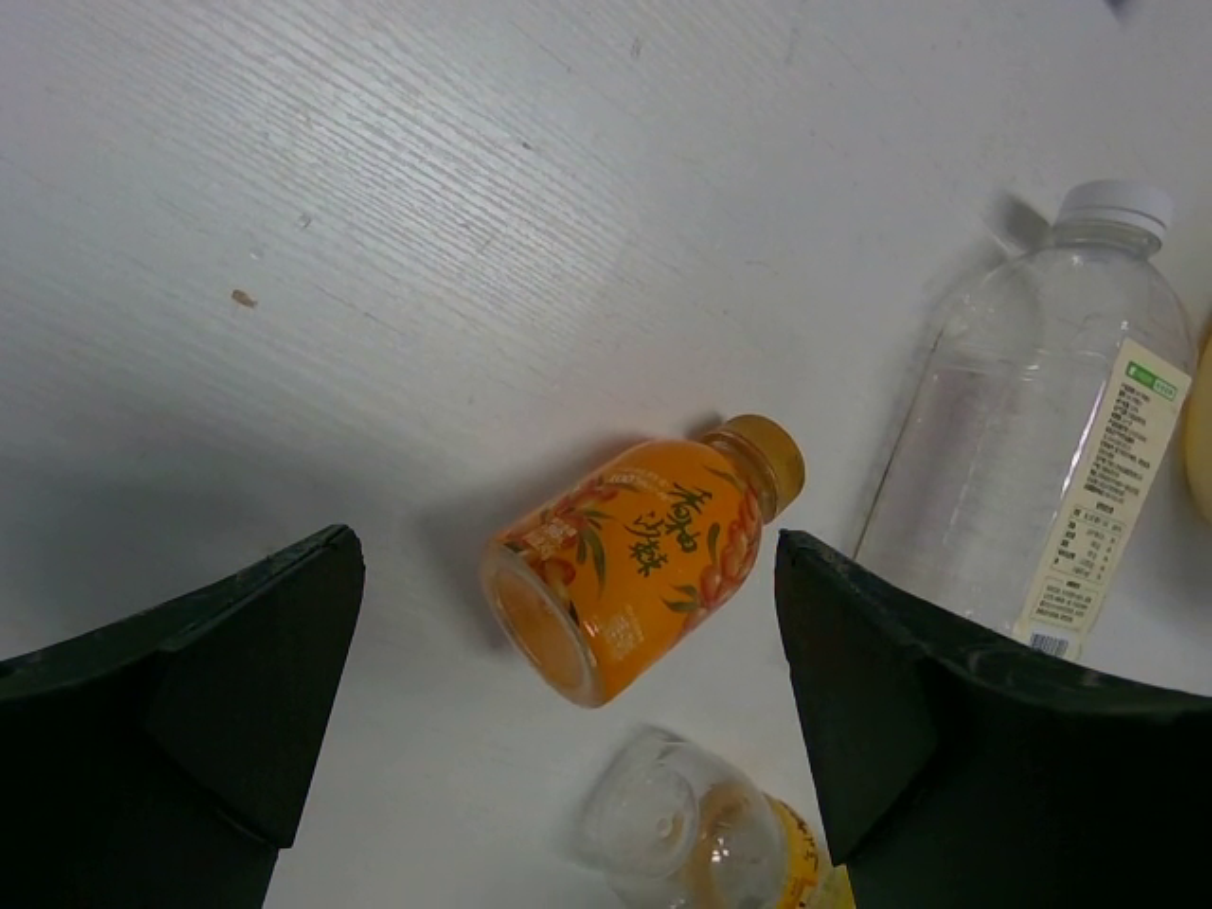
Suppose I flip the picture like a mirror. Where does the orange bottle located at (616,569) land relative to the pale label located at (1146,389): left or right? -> right
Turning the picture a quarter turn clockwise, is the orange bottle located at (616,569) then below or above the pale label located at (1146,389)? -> above
